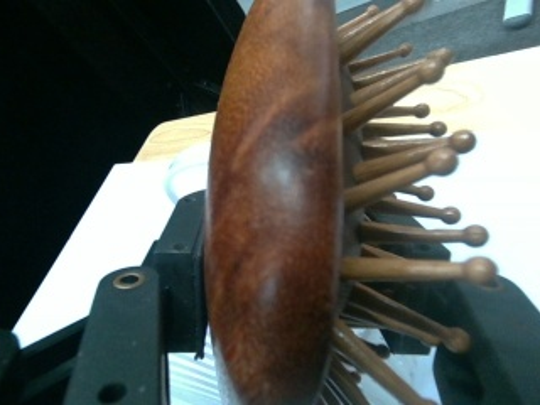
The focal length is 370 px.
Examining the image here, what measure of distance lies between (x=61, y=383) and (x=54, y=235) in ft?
4.07

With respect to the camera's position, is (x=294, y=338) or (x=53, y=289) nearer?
(x=294, y=338)

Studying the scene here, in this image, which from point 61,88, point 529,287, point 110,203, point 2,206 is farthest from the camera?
point 61,88

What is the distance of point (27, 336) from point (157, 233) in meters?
0.19

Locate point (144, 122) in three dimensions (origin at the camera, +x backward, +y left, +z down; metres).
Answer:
(-1.361, 0.476, -0.303)

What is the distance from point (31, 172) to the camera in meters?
1.05

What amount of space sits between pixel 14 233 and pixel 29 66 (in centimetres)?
49.8

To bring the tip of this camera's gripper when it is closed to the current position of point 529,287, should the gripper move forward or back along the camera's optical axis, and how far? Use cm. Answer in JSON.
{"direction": "forward", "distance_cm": 8.1}

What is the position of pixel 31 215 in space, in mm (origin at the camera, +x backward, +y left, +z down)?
(-1058, 718, 38)

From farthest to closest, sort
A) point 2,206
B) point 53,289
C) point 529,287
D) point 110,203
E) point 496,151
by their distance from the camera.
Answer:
point 2,206
point 110,203
point 53,289
point 496,151
point 529,287

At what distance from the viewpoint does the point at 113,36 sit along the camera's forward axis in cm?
126.4

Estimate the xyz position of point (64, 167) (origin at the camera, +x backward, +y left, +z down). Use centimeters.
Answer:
(-113.4, 65.7, -11.1)

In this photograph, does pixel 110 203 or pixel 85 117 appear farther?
pixel 85 117

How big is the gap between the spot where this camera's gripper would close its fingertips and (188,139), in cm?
41.6

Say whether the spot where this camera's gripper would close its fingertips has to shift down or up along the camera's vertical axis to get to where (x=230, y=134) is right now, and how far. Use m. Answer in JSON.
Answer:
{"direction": "up", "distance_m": 0.017}

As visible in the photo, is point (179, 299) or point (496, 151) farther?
point (496, 151)

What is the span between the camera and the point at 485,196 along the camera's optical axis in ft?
0.76

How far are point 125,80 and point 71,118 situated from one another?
0.849ft

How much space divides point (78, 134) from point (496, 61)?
3.889ft

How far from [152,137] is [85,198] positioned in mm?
772

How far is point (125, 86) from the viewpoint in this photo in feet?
4.25

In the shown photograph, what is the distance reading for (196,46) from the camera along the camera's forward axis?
135.8 cm

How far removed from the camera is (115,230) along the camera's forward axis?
1.399 feet

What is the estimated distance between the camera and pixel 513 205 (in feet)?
0.72

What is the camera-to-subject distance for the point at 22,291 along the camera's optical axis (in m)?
1.05

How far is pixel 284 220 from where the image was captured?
5.3 cm

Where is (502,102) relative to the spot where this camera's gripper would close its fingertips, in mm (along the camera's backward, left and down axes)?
(-170, -170, -81)
